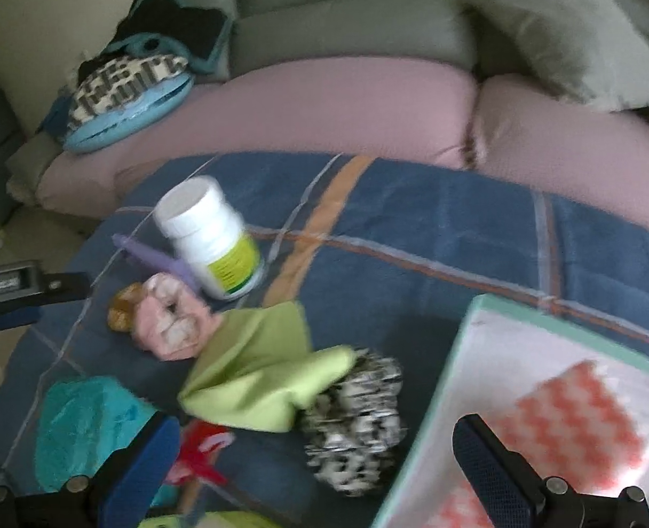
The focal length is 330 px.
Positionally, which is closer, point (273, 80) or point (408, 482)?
point (408, 482)

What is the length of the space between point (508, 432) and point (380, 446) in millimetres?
68

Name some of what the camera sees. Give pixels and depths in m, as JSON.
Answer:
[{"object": "folded coral zigzag cloth", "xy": [549, 448], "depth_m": 0.113}]

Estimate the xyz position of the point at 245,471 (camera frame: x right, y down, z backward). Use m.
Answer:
(-0.050, 0.129, -0.173)

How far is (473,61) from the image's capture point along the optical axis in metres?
0.68

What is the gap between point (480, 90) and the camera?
63.4 cm

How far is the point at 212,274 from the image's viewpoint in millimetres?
245

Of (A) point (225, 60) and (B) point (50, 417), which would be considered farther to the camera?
(A) point (225, 60)

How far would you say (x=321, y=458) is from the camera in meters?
0.15

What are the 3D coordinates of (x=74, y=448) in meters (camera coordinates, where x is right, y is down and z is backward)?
(-0.136, 0.093, -0.118)

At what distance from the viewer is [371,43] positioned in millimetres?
731

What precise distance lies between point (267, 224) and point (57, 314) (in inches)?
11.41

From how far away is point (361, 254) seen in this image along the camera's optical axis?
26.9 cm

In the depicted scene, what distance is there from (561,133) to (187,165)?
1.903ft

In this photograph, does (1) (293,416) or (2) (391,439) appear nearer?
(2) (391,439)

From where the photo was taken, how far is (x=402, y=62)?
686 mm

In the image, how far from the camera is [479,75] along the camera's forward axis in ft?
2.29

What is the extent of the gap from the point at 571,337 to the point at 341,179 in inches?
10.47
